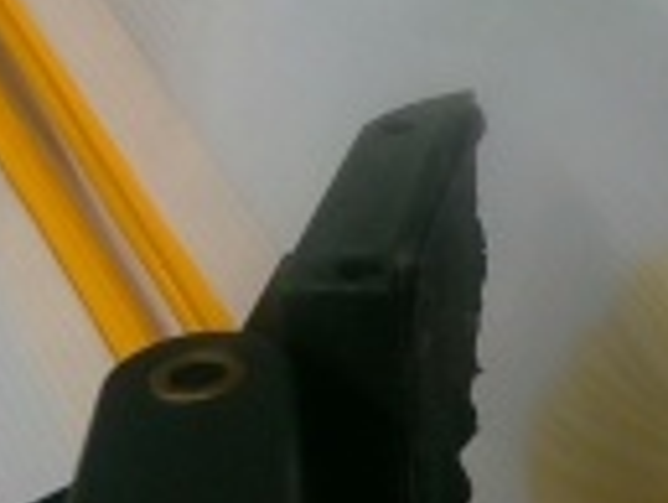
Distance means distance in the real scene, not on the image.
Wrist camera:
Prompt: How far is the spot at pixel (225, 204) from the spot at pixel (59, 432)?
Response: 3.3 centimetres

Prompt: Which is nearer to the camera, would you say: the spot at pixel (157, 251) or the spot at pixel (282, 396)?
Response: The spot at pixel (282, 396)

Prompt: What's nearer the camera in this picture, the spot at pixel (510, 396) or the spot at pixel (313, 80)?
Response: The spot at pixel (510, 396)

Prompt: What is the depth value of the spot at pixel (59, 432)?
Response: 14.5 centimetres

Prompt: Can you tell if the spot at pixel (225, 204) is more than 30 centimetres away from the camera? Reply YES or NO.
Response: NO

